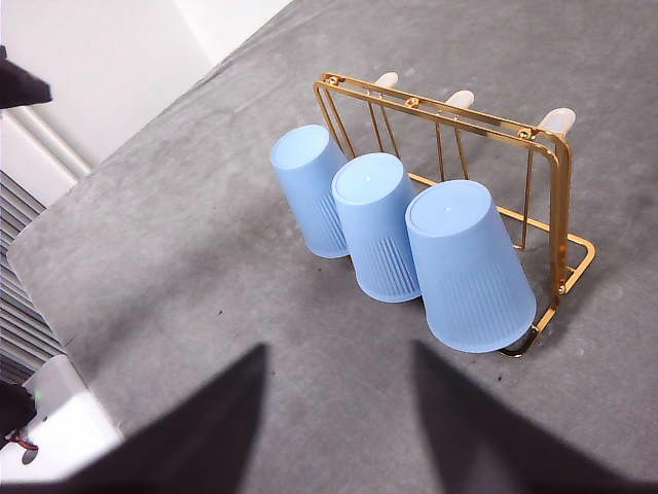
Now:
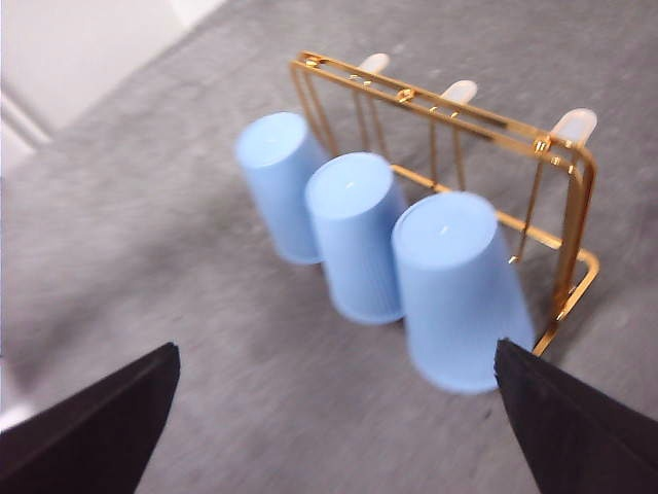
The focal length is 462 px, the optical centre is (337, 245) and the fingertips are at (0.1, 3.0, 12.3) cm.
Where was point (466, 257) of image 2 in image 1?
[467, 226]
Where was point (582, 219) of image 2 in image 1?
[564, 198]
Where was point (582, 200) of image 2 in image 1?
[561, 179]
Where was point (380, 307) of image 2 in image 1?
[400, 288]
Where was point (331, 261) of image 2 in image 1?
[355, 246]
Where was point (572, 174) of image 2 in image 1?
[550, 157]
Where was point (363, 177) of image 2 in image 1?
[379, 170]
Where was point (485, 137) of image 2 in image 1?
[481, 134]
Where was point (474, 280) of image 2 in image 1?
[475, 247]
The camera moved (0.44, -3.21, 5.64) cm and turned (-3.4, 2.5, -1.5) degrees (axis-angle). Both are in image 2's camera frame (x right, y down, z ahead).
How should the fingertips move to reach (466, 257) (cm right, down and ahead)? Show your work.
In image 1: (467, 226)
Lens distortion: small
With the camera's turn undone = (467, 226) rotated by (3.4, -2.5, 1.5) degrees = (447, 202)
Shift in y = 202 − 257 = -55 px
Pixels from centre = 202 − 245 = -43 px
Depth = (focal length × move down − pixels from centre × move ahead) / shift = (462 × (-3.21) − (-43) × 5.64) / (-55) = (-1483.02 − (-242.52)) / (-55) = -1240.5 / (-55) = 22.6 cm
Right of the camera = (x − centre x) × depth / focal length = (466 − 337) × 22.6 / 462 = 6.3 cm
Down from the camera = (y − centre y) × depth / focal length = (257 − 245) × 22.6 / 462 = 0.6 cm
Offset = (right, down, depth) − fingertips = (6.3, 0.6, 22.6) − (0.1, 3.0, 12.3) = (6.2, -2.4, 10.3) cm
Between the fingers? no
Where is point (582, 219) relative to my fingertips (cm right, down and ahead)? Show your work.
In image 1: (564, 198)
Lens distortion: small
With the camera's turn undone = (564, 198) rotated by (3.4, -2.5, 1.5) degrees = (543, 177)
Shift in y = 177 − 219 = -42 px
Pixels from centre = 177 − 245 = -68 px
Depth = (focal length × move down − pixels from centre × move ahead) / shift = (462 × (-3.21) − (-68) × 5.64) / (-42) = (-1483.02 − (-383.52)) / (-42) = -1099.5 / (-42) = 26.2 cm
Right of the camera = (x − centre x) × depth / focal length = (582 − 337) × 26.2 / 462 = 13.9 cm
Down from the camera = (y − centre y) × depth / focal length = (219 − 245) × 26.2 / 462 = -1.5 cm
Offset = (right, down, depth) − fingertips = (13.9, -1.5, 26.2) − (0.1, 3.0, 12.3) = (13.8, -4.5, 13.9) cm
Between the fingers? no
